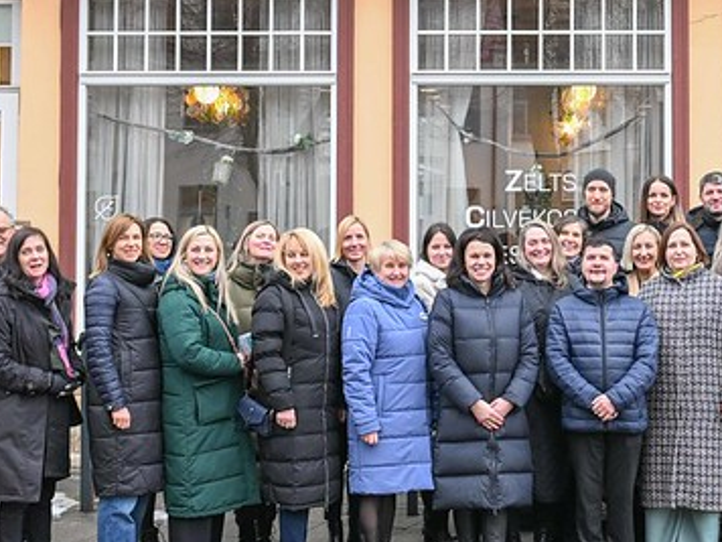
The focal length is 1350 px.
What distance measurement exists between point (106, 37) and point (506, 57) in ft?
9.88

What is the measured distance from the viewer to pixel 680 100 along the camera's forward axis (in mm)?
9720

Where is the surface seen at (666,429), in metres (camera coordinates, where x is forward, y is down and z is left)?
(6.76, 0.81, -1.55)

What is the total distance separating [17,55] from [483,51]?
367cm

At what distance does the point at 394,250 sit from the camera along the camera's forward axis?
268 inches

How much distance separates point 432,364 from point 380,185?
353 centimetres

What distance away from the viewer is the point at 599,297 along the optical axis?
6704 millimetres

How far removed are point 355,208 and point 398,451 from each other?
3.65m

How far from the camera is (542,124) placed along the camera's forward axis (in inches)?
393

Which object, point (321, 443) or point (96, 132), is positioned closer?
point (321, 443)

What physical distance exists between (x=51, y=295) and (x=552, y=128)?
14.5ft

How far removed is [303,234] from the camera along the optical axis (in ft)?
22.2

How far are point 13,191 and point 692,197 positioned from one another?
17.3 ft

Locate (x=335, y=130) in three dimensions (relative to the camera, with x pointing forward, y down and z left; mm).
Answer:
(10074, -1042, 186)

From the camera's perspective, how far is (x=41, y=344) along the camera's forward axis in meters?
6.78

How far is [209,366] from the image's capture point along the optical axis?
651 cm

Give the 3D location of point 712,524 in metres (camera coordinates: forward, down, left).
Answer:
(6.84, 1.30, -1.80)

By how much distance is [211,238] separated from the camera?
6789 millimetres

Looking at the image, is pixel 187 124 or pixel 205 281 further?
pixel 187 124

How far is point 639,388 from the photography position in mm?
6551

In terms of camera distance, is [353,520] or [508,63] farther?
[508,63]
